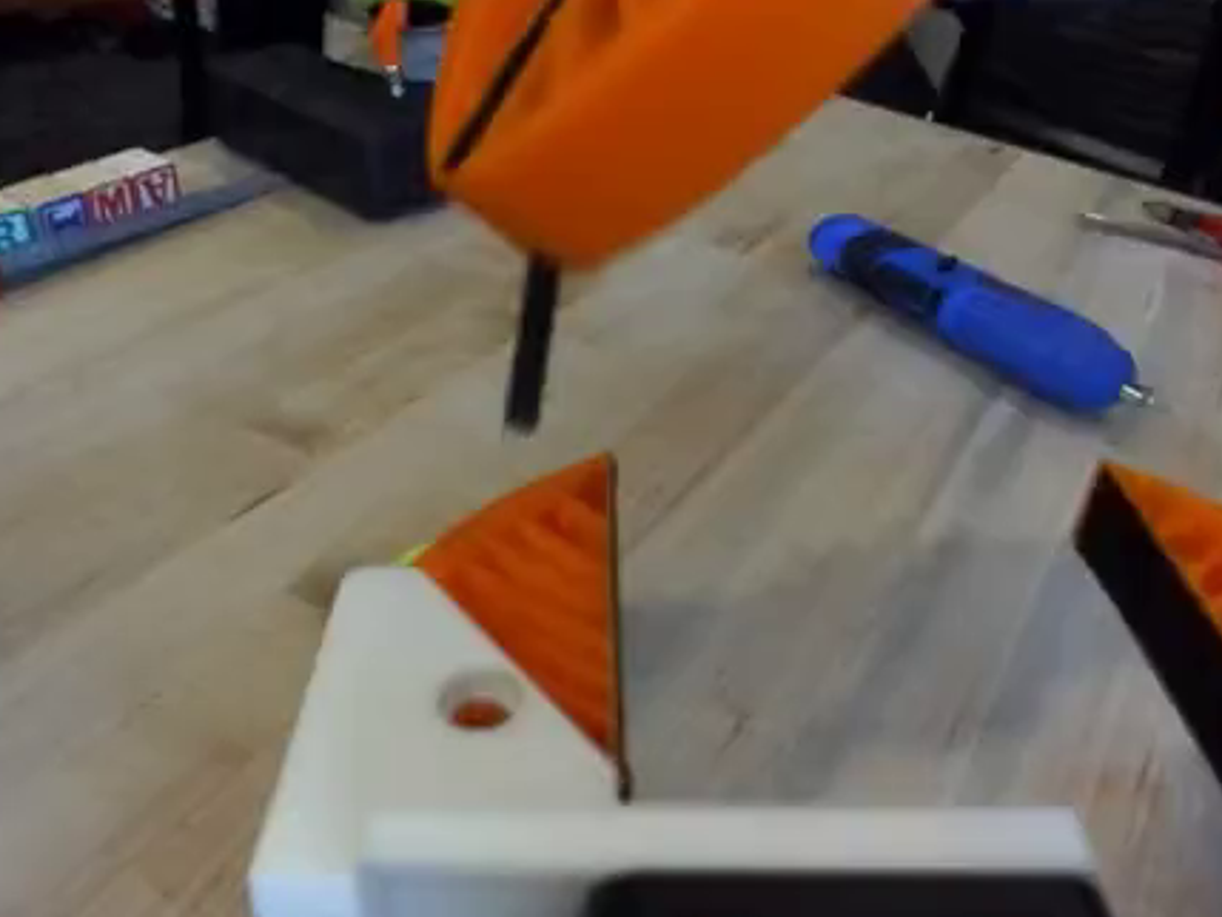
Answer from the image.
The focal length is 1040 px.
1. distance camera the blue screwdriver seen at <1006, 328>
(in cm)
55.8 cm, roughly.
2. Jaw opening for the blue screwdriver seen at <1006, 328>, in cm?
Somewhere near 4.4 cm.
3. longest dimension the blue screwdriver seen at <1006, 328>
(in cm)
around 21.5 cm
